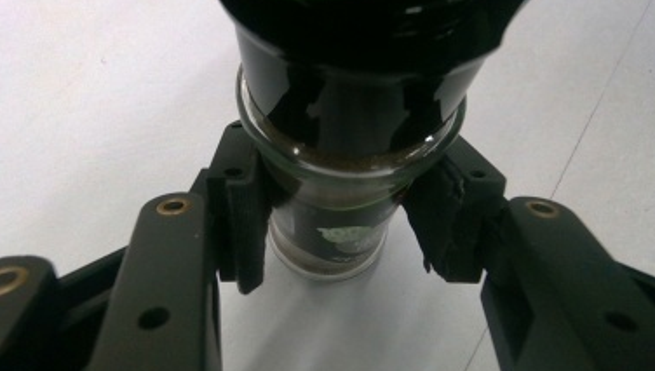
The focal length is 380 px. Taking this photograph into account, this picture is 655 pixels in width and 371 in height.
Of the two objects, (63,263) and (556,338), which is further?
(63,263)

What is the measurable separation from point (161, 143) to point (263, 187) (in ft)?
0.322

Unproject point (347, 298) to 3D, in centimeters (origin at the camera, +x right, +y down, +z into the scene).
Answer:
(0.7, 3.8, 12.8)

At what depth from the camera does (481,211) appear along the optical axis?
6.4 cm

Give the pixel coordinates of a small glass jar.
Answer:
(347,192)

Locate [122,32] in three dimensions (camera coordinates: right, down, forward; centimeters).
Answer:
(-10.0, -7.5, 18.0)

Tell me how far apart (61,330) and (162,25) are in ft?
0.587

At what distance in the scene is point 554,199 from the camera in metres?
0.150

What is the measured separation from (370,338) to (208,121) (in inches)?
4.20

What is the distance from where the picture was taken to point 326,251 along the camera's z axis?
0.094 metres

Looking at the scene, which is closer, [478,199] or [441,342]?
[478,199]

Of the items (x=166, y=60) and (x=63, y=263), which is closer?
(x=63, y=263)

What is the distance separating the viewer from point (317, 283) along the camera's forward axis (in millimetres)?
130

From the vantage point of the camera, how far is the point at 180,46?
178mm

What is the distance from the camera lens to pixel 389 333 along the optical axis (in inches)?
4.86

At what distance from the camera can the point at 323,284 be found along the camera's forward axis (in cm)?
13.0

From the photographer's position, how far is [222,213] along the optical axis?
0.063 m
